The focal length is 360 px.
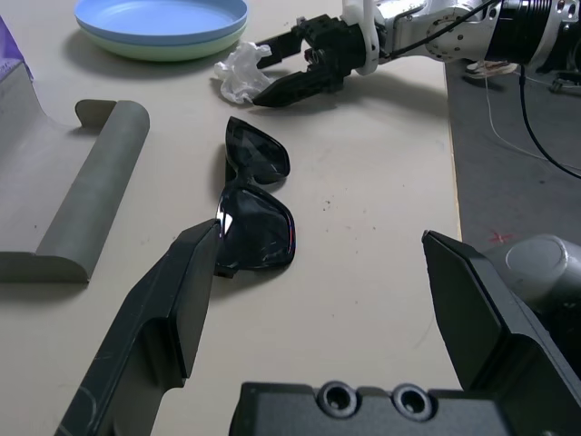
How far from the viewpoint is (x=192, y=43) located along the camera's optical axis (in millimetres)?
370

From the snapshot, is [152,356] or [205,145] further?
[205,145]

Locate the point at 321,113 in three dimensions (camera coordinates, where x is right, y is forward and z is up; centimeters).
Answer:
(3.2, 36.0, 10.9)

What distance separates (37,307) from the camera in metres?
0.198

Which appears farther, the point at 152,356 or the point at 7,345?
the point at 7,345

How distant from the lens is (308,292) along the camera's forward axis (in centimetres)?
22.2

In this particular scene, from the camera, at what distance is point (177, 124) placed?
32.3cm

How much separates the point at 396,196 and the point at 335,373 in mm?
155

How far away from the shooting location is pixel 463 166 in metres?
1.543

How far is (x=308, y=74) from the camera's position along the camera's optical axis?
0.346 meters

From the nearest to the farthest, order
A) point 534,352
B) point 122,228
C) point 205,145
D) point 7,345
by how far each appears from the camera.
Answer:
point 534,352
point 7,345
point 122,228
point 205,145

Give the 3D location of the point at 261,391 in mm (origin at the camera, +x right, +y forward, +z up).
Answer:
(-5, 61, -29)

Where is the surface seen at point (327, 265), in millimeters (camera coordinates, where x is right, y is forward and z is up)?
(25, 237, -30)

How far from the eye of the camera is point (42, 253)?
0.193 metres

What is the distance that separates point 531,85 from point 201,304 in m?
2.639

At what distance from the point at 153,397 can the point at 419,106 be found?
1.277 ft

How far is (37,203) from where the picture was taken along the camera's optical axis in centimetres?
24.7

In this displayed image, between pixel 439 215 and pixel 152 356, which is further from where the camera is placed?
pixel 439 215

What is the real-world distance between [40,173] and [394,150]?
0.294 m

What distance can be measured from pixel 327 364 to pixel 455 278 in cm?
11.2

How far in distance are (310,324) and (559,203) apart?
163.1 cm

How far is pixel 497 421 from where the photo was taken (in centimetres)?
5.8

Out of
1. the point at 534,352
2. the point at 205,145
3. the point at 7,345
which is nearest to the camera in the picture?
the point at 534,352
